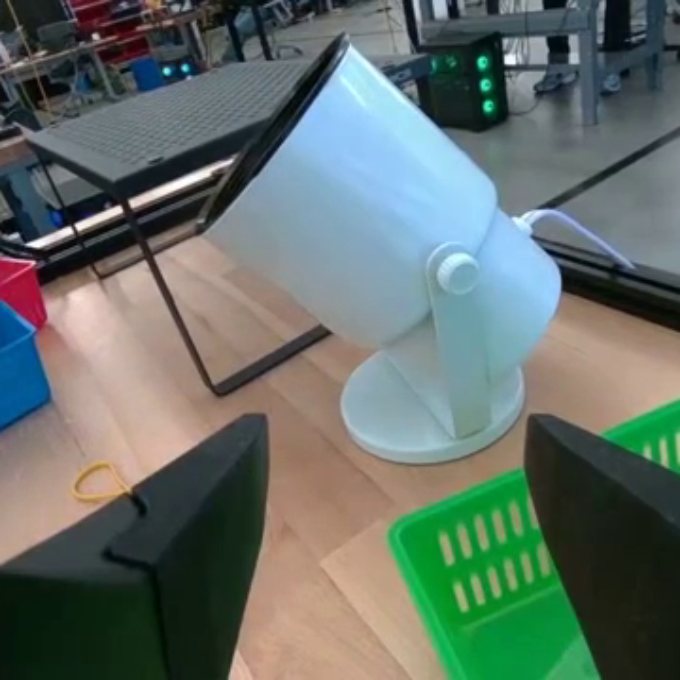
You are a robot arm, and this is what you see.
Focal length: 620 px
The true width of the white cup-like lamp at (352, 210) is 9.8cm.
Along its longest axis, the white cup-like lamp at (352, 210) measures 19.6cm.
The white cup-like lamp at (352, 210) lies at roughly 23.5cm from the camera.
